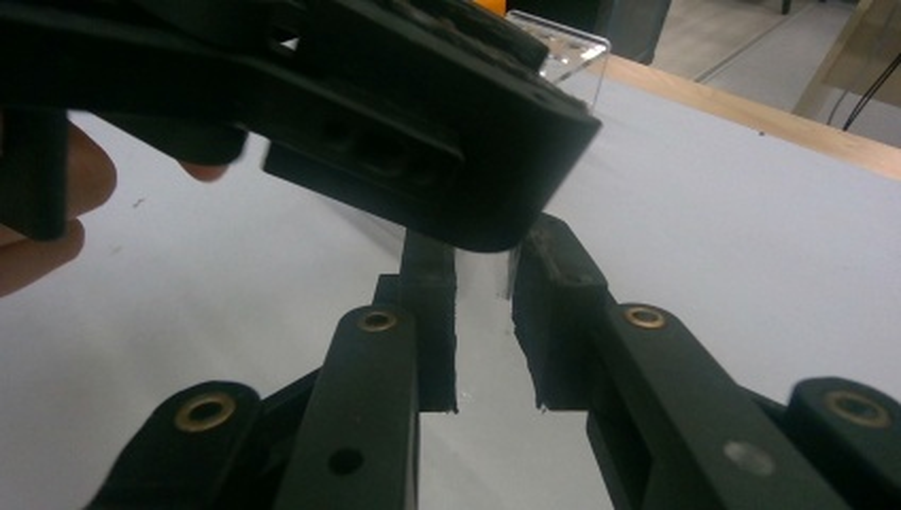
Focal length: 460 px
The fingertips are 0.099 metres off the tabletop.
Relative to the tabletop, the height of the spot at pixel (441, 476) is 0.000 metres.
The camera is 0.184 metres above the tabletop.
